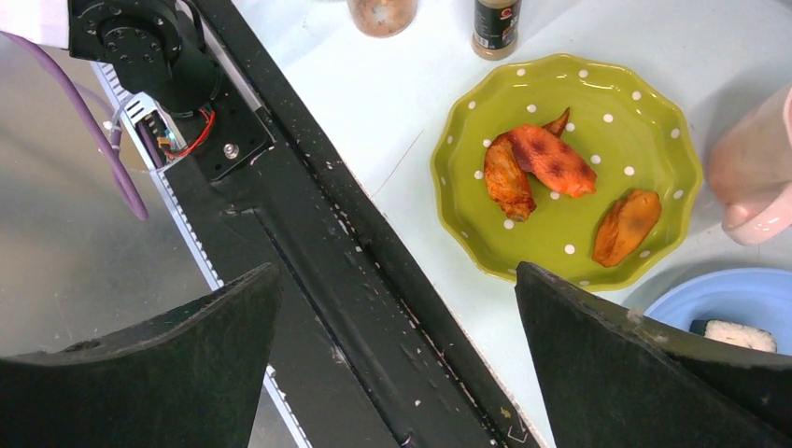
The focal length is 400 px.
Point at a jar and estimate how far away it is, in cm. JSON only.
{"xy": [380, 27], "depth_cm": 37.6}
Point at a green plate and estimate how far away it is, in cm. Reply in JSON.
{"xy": [625, 131], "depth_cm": 31.7}
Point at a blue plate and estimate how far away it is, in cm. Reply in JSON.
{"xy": [741, 296], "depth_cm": 27.7}
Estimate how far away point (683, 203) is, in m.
0.29
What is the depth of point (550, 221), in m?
0.31
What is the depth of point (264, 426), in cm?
32.0
